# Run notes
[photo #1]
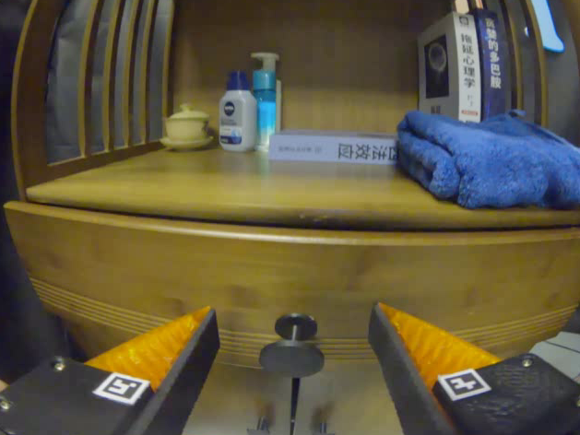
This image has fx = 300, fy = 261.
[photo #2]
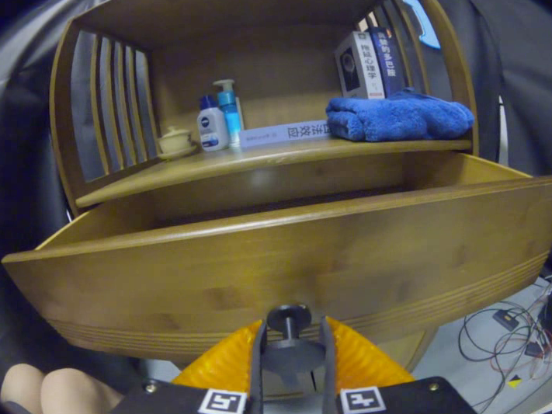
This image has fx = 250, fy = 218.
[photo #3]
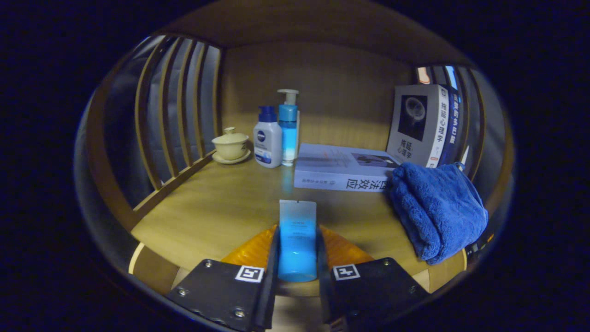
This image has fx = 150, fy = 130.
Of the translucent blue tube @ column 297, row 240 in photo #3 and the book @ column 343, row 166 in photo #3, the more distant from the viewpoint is the book.
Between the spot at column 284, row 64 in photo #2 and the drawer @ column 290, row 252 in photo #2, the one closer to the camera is the drawer @ column 290, row 252 in photo #2.
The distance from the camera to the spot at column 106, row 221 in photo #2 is 28.9 cm.
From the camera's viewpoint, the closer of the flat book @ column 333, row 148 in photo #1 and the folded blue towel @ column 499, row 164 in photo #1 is the folded blue towel.
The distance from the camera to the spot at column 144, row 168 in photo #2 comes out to 46.7 cm.
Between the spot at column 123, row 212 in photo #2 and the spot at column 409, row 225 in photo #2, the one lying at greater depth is the spot at column 123, row 212 in photo #2.
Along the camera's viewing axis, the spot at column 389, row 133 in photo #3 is 34.7 cm out.
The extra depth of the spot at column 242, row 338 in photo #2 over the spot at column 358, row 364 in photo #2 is 3.4 cm.
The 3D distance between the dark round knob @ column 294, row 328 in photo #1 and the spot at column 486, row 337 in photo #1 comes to 16.7 cm.
